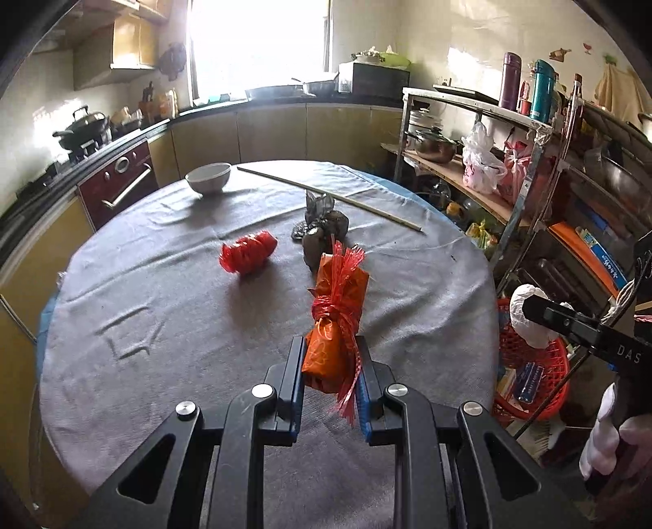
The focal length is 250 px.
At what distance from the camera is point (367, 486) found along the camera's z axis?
15.7 cm

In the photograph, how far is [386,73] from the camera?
1263mm

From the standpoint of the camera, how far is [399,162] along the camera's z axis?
3.329 ft

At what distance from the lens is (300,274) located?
13.47 inches

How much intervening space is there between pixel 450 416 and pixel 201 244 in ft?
1.397

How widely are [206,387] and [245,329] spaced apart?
8.2 cm

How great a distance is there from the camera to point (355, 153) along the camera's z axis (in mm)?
1495

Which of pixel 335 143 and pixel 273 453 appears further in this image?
pixel 335 143

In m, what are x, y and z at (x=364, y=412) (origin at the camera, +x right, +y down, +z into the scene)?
(0.013, 0.044, 0.074)

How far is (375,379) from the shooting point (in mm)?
86

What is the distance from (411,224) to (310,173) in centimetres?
32.5

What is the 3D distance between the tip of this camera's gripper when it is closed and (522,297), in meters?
0.156

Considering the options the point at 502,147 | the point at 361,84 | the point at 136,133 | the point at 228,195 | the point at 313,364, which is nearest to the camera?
the point at 313,364

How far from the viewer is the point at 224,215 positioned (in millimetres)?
461

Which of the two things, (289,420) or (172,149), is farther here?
(172,149)

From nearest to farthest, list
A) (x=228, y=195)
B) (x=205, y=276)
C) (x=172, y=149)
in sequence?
1. (x=205, y=276)
2. (x=228, y=195)
3. (x=172, y=149)

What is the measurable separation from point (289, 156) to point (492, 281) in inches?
56.49

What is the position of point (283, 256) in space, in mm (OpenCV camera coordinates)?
(-62, -34, 369)

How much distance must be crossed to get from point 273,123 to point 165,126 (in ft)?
2.169

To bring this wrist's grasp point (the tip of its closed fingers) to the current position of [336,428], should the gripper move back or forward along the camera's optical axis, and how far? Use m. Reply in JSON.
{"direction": "forward", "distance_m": 0.068}

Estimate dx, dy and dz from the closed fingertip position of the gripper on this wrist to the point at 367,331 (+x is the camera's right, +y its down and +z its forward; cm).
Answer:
(4.8, 2.3, 14.6)

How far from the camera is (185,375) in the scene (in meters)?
0.225

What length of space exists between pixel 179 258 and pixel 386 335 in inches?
13.36

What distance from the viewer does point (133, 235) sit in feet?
1.379

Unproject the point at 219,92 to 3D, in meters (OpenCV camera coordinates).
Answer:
(-0.866, -1.526, 1.476)

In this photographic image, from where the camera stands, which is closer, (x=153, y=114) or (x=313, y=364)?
(x=313, y=364)

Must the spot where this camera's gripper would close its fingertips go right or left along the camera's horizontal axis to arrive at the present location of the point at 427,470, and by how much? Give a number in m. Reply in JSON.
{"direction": "right", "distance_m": 0.025}
